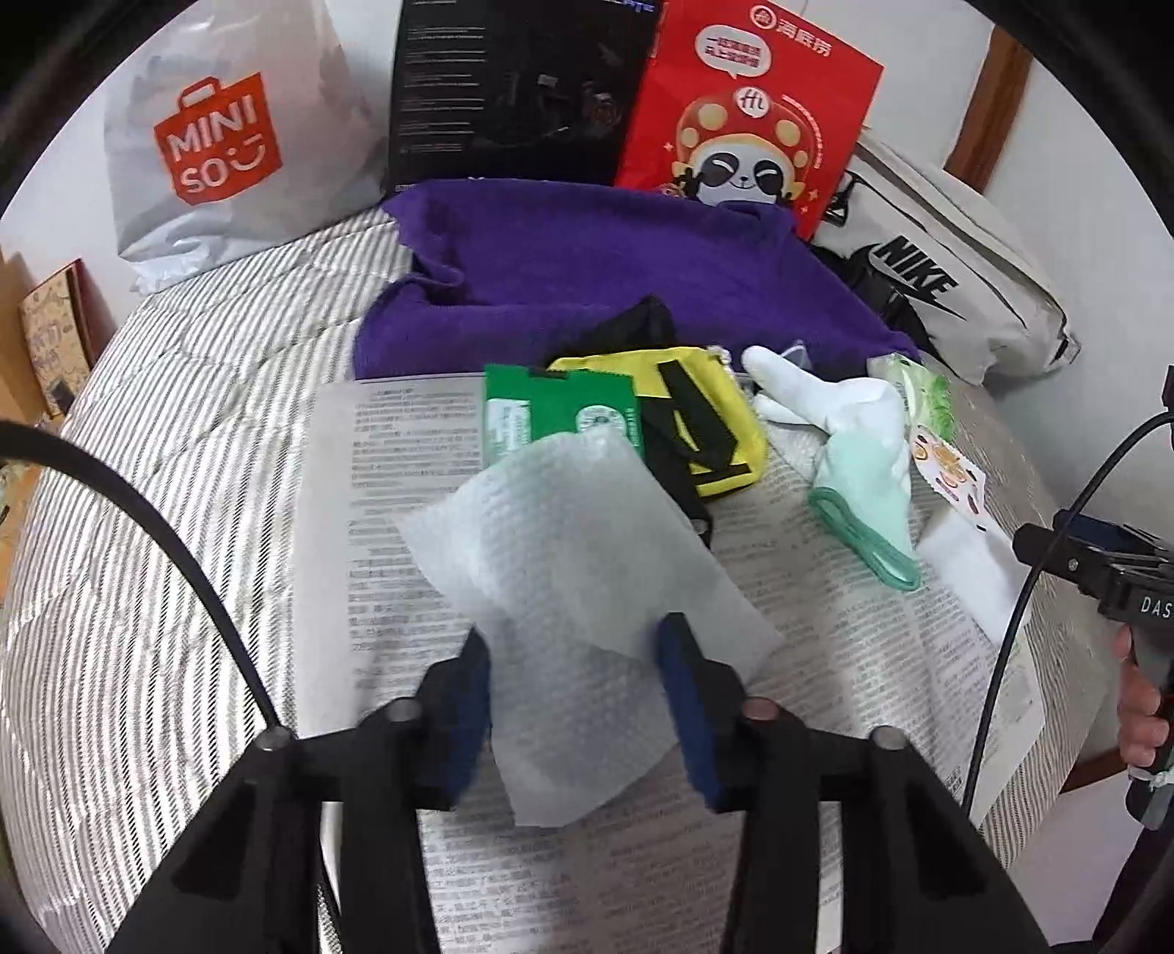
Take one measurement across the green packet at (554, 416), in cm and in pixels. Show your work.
Real span ≈ 5.4 cm
Endpoints: (483, 416), (639, 416)
Apparent span = 639 - 483 = 156 px
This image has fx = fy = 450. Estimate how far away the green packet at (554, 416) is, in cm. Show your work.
Depth = focal length * real span / apparent span = 450 * 5.4 / 156 = 15.6 cm
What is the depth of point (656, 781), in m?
0.116
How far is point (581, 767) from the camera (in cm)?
11.0
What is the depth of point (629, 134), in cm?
29.3
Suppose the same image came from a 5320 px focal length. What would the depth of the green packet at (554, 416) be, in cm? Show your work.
Depth = focal length * real span / apparent span = 5320 * 5.4 / 156 = 184.2 cm
